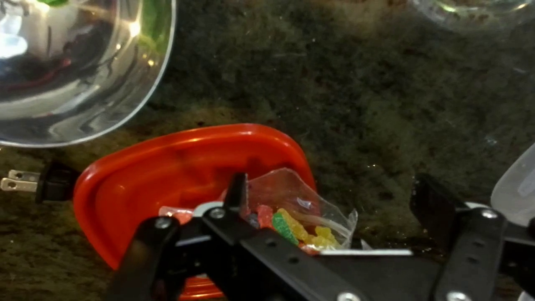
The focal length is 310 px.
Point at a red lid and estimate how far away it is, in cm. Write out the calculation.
Pixel: (141, 179)
Edge pixels: (80, 224), (292, 139)
Span in the image = sqrt((292 - 80)^2 + (224 - 139)^2) = 228 px
True span ≈ 14.4 cm
Distance = focal length * true span / span in the image = 310 * 14.4 / 228 = 19.6 cm
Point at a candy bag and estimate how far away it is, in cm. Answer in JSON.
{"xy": [292, 200], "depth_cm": 20.0}
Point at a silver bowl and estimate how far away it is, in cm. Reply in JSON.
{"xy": [100, 98], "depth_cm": 12.1}
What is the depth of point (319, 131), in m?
0.196
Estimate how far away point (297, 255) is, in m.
0.086
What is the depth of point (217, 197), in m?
0.213
